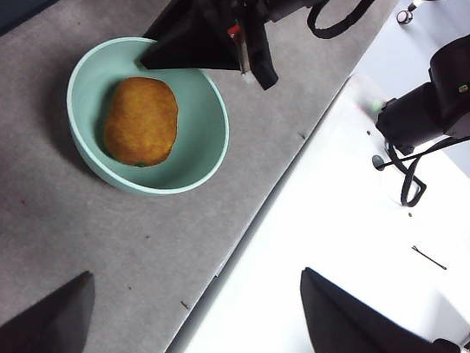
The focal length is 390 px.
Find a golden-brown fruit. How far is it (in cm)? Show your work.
Pixel: (141, 120)
Edge pixels: (137, 165), (145, 77)
Size in pixels = √((145 - 137)² + (165 - 77)²) = 88 px
True size ≈ 6.6 cm
Depth = focal length × true size / size in pixels = 390 × 6.6 / 88 = 29.2 cm
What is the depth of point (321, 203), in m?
0.398
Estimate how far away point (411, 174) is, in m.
0.466
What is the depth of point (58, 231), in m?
0.279
